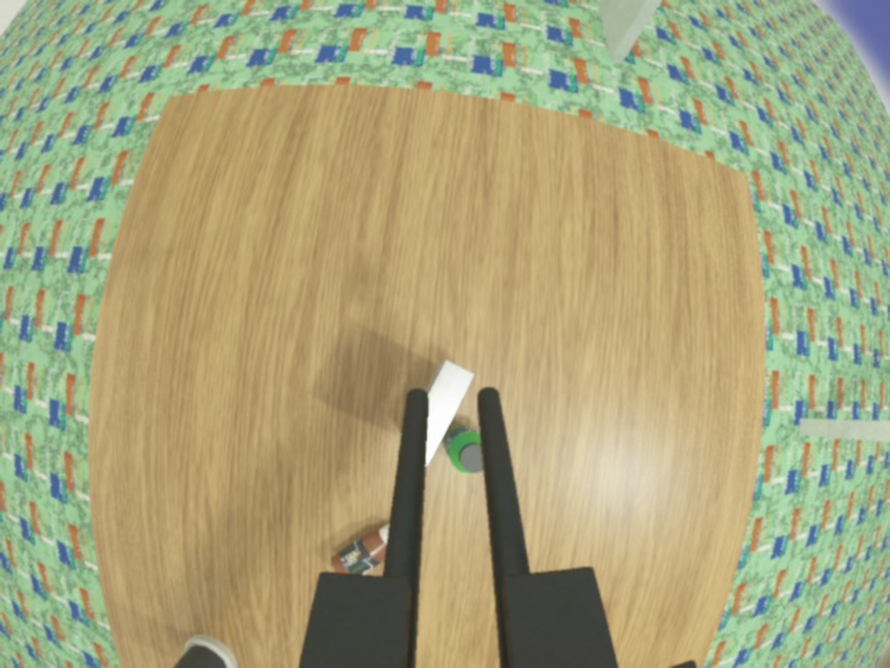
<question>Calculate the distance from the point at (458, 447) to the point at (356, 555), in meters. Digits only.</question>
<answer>0.194</answer>
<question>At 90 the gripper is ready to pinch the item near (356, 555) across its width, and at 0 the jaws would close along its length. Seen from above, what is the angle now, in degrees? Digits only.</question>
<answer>36</answer>
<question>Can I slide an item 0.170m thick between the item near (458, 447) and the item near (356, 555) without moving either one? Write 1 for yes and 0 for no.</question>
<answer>0</answer>
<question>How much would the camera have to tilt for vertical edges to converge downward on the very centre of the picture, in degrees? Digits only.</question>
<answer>8</answer>
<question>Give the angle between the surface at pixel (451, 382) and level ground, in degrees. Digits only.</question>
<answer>0</answer>
